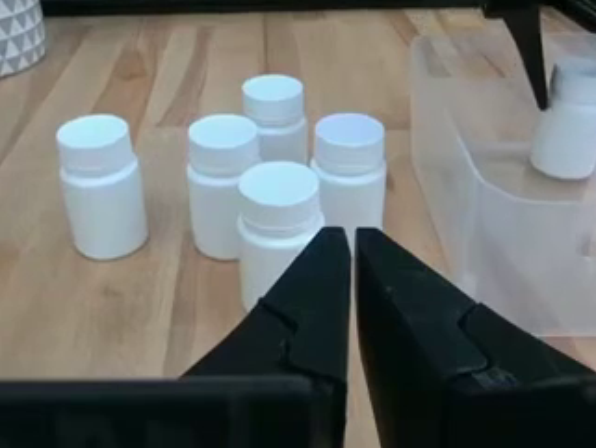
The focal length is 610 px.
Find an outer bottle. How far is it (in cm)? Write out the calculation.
Position in the image: (99, 162)
Edge pixels: (90, 115), (113, 256)
Size in the image = √((113 - 90)² + (256 - 115)²) = 143 px
Physical size ≈ 7.7 cm
Depth = focal length × physical size / size in the image = 610 × 7.7 / 143 = 32.8 cm
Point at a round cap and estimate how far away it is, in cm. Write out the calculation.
Position in the image: (223, 134)
Edge pixels: (190, 145), (259, 145)
Size in the image = 259 - 190 = 69 px
Physical size ≈ 3.4 cm
Depth = focal length × physical size / size in the image = 610 × 3.4 / 69 = 30.1 cm
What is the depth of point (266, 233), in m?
0.262
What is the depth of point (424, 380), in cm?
6.5
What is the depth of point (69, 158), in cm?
29.9
